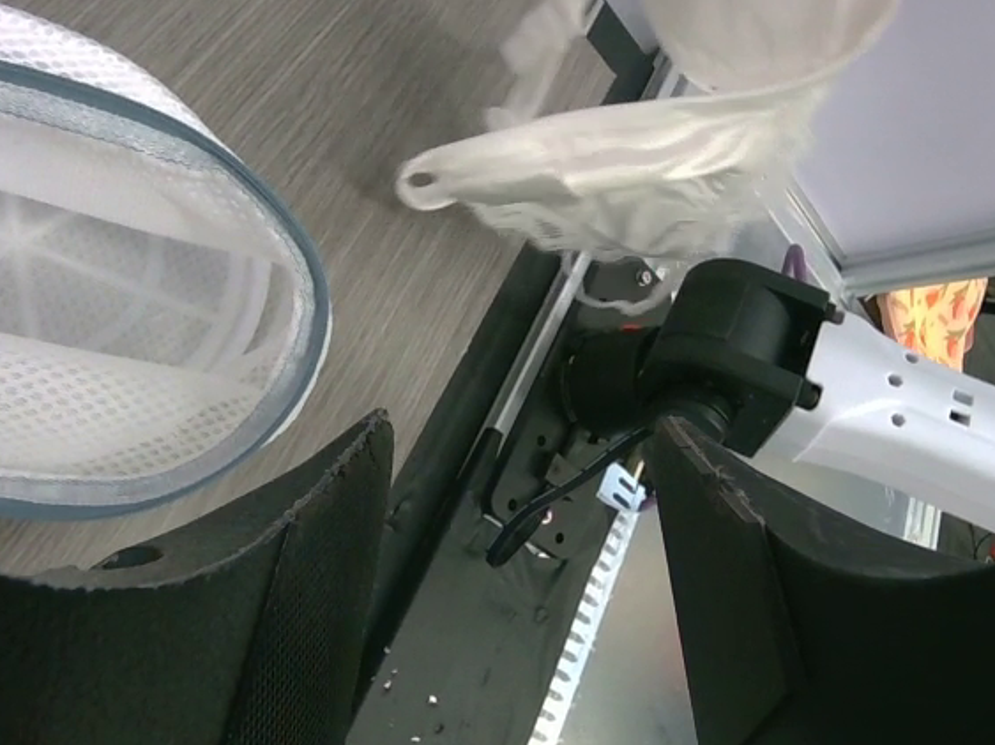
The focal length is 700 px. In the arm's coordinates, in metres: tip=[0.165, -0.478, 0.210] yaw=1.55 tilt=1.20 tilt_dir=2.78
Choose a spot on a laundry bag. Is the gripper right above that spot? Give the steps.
Laundry bag: pixel (156, 308)
Going straight down, the gripper lands at: (237, 450)
Error right in the picture ≈ -0.037 m
Error up in the picture ≈ 0.055 m
Picture right, in the arm's axes = (cos(yaw), sin(yaw)) = (cos(1.55), sin(1.55)) = (0.021, 1.000)
Picture up, in the arm's axes = (-sin(yaw), cos(yaw)) = (-1.000, 0.021)
Move = error right × picture right + error up × picture up = -0.037 × (0.021, 1.000) + 0.055 × (-1.000, 0.021) = (-0.056, -0.036) m
New position = tip + move = (0.165, -0.478) + (-0.056, -0.036) = (0.109, -0.514) m
Length of the move = √((-0.056)² + (-0.036)²) = 0.067 m
Lined up (within 0.02 m)? 0.067 ≥ 0.02, so no
